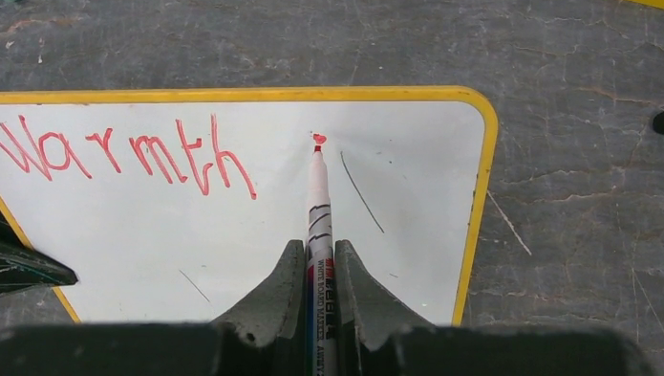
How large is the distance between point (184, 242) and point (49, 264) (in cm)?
10.9

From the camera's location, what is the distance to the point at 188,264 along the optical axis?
0.886 ft

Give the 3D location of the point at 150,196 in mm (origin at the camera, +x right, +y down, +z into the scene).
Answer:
(-107, 5, 241)

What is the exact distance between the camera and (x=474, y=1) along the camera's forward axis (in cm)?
38.9

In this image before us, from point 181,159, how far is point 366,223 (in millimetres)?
107

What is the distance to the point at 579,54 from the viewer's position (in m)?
0.363

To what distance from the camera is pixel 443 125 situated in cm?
19.1

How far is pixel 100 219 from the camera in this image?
25.8 centimetres

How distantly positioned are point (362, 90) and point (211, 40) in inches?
11.21

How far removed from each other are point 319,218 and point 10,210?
24.0cm

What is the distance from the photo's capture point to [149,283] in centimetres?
28.8

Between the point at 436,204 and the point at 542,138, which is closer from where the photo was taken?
the point at 436,204

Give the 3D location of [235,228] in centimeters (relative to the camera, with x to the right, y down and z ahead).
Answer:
(-5.8, 2.4, 24.6)

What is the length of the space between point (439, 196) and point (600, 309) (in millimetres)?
198

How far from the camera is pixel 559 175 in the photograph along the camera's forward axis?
34.0 cm

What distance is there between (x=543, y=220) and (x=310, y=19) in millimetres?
280

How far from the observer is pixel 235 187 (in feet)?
0.749

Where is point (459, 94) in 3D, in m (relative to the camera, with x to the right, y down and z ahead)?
(0.056, -0.041, 0.183)

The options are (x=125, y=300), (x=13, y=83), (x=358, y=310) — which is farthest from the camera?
(x=13, y=83)

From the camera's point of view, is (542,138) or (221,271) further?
(542,138)

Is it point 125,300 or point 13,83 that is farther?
point 13,83

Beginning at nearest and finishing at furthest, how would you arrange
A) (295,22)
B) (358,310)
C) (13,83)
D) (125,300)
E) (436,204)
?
(358,310), (436,204), (125,300), (295,22), (13,83)

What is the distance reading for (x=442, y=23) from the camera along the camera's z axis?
1.271 ft
